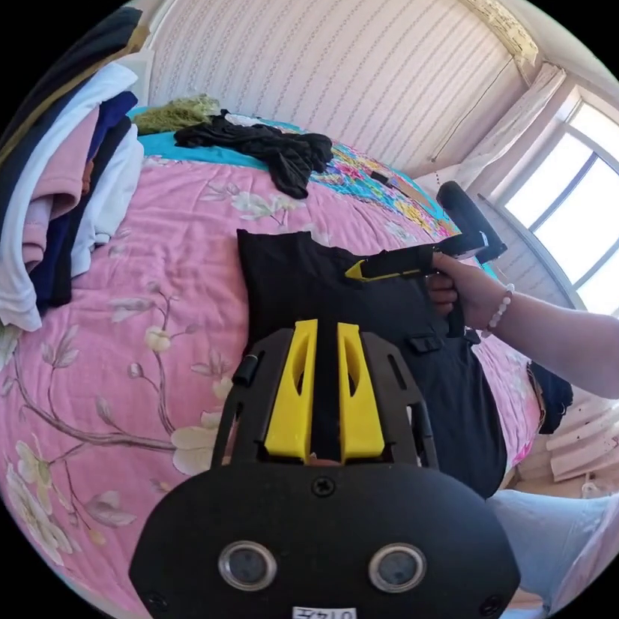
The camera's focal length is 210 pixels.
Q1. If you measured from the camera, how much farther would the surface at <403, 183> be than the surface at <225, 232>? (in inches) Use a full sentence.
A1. The extra depth of the surface at <403, 183> over the surface at <225, 232> is 35.6 inches.

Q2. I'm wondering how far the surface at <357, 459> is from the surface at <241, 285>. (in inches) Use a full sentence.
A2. Going straight from the surface at <241, 285> to the surface at <357, 459> covers 9.5 inches.

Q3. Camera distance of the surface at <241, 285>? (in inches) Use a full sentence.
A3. From the viewpoint of this photo, the surface at <241, 285> is 10.2 inches away.

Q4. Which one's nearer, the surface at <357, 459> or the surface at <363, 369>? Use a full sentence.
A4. Between the surface at <363, 369> and the surface at <357, 459>, the nearer to the camera turns out to be the surface at <357, 459>.

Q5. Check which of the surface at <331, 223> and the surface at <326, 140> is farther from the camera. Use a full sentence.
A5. Between the surface at <331, 223> and the surface at <326, 140>, the more distant from the lens is the surface at <326, 140>.

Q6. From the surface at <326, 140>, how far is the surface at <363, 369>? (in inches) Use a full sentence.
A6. Between the surface at <326, 140> and the surface at <363, 369>, the distance is 32.9 inches.

